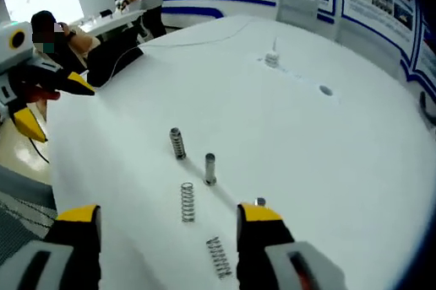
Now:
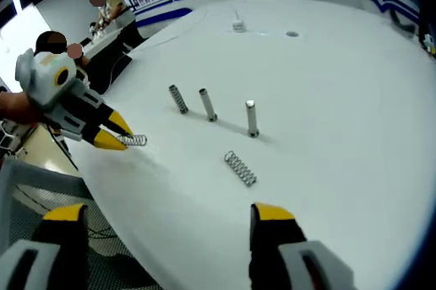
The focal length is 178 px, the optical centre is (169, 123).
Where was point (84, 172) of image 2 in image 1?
[55, 182]
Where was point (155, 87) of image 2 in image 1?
[158, 104]
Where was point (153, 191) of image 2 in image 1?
[121, 245]
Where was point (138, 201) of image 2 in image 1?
[104, 249]
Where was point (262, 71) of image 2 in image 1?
[285, 133]
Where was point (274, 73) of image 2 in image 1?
[297, 142]
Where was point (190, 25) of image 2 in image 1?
[220, 37]
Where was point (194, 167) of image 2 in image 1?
[173, 237]
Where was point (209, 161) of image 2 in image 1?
[191, 236]
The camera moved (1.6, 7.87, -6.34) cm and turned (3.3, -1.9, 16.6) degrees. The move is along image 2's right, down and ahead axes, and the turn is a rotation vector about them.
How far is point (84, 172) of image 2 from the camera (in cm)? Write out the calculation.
Match in image 1: (55, 182)
Lens distortion: too large to triangulate
Estimated depth ≈ 32.8 cm
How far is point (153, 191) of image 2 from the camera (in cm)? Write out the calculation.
Match in image 1: (121, 245)
Lens distortion: too large to triangulate
Estimated depth ≈ 23.5 cm
